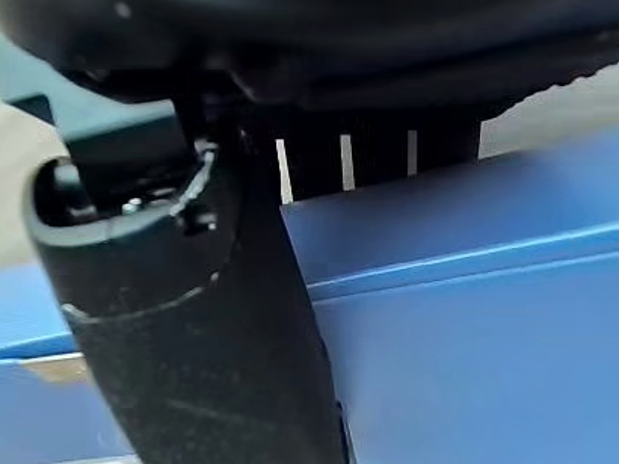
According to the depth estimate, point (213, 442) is 7.6 centimeters from the camera.
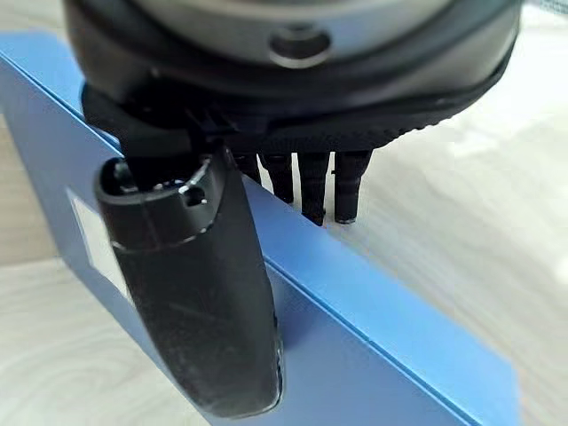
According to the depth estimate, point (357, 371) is 8.1 centimeters from the camera.
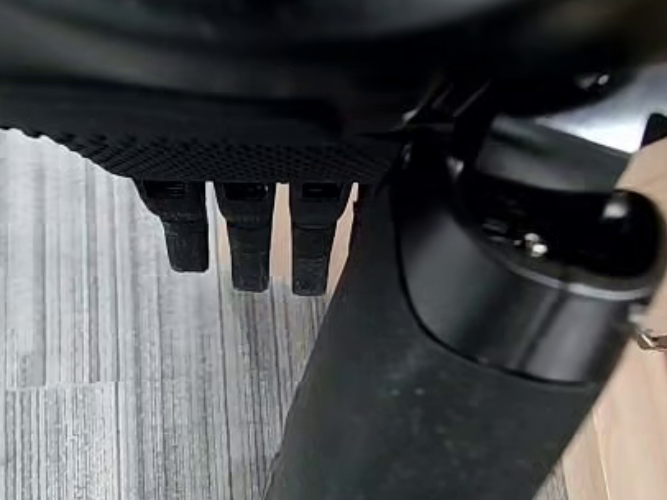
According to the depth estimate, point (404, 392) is 7.5 centimeters from the camera.
